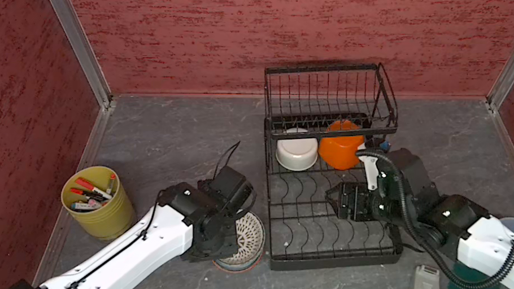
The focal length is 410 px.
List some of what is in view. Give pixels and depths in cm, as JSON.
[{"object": "yellow-green pen cup", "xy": [94, 196], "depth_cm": 90.4}]
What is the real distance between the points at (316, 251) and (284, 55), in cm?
54.4
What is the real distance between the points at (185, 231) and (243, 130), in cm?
64.0
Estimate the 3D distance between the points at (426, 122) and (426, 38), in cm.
24.1
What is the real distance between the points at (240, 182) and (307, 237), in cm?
33.6
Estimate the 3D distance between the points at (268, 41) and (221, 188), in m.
0.57
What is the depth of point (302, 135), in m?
0.83
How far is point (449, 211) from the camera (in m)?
0.57
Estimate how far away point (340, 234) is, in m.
0.93
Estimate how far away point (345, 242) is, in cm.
93.0
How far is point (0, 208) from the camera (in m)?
0.82
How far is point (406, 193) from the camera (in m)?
0.60
